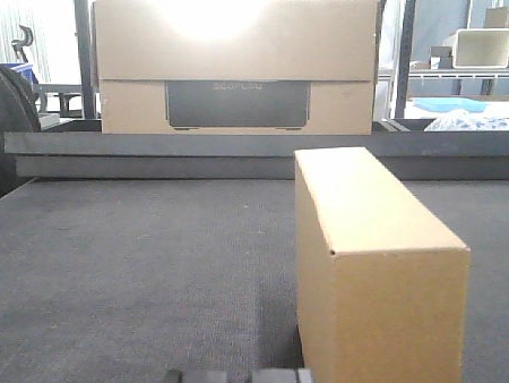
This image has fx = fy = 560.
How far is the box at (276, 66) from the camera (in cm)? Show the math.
Physical span ≈ 46.0 cm
Edges: (97, 66), (373, 66)
Apparent span = 373 − 97 = 276 px
Distance from the camera = focal length × physical span / apparent span = 560 × 46.0 / 276 = 93.3 cm
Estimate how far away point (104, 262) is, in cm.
61.6
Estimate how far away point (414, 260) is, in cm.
22.0
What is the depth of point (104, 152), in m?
0.946
